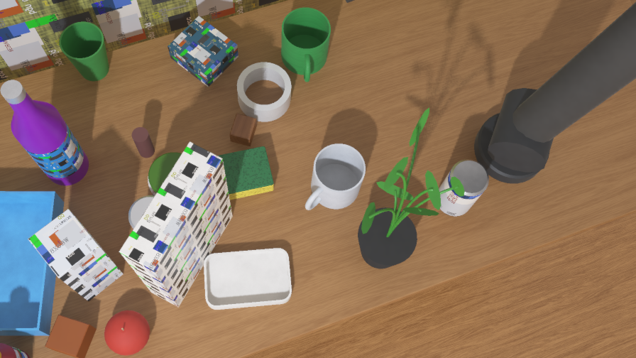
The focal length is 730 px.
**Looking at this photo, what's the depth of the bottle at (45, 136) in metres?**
about 1.13 m

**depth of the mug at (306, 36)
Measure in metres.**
about 1.43 m

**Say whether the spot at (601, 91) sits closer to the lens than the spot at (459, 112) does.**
yes

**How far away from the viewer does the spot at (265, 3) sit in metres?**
about 1.56 m

